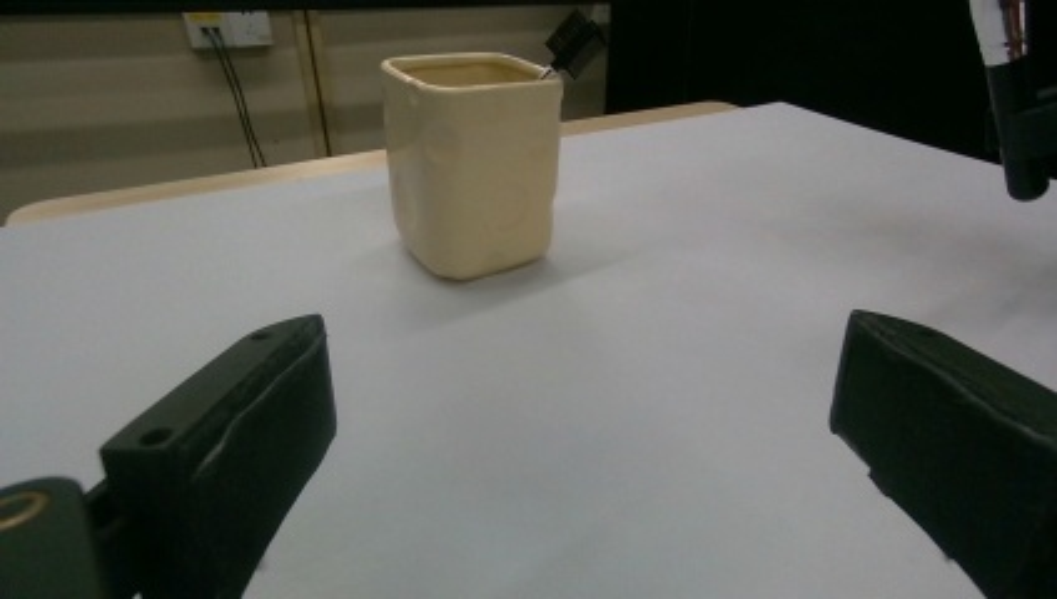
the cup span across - 94 mm.
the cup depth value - 254 mm.
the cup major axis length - 133 mm.
